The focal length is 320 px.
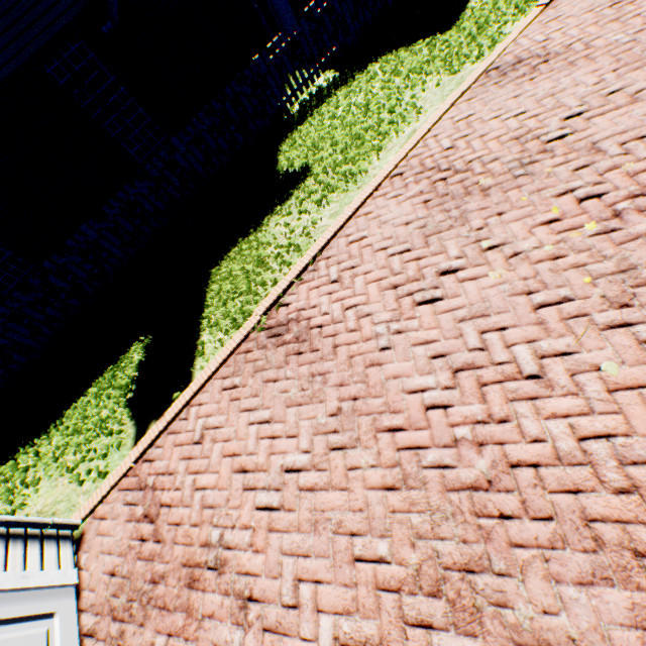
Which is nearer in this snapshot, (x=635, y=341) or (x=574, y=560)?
(x=574, y=560)

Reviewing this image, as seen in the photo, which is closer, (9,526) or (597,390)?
(597,390)

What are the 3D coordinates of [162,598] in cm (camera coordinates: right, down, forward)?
(-155, 264, 311)

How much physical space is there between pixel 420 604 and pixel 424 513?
1.81 feet

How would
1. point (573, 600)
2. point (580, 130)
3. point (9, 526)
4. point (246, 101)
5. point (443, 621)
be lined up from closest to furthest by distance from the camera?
point (573, 600)
point (443, 621)
point (9, 526)
point (580, 130)
point (246, 101)

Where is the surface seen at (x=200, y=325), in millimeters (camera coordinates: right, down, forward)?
(-1959, 40, 5160)

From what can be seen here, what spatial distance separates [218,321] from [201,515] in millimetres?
2570

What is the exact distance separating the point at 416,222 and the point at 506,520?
10.9ft

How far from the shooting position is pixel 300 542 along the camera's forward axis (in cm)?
280

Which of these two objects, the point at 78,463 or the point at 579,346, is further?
the point at 78,463

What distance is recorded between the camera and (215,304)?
5.27 metres

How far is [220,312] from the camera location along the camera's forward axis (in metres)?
5.02

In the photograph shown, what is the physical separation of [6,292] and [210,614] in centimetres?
1013

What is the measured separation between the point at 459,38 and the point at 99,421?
9738mm

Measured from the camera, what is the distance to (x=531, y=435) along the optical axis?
245cm

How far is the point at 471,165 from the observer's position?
14.2ft

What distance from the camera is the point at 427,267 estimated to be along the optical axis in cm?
375

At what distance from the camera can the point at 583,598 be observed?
192 centimetres

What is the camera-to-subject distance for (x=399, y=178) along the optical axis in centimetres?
489

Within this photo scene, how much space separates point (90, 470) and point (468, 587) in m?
4.74

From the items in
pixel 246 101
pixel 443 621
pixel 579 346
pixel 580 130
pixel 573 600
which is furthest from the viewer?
pixel 246 101

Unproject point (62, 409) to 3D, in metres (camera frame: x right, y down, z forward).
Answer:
(-4.49, 1.48, 5.55)

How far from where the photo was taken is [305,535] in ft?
9.23
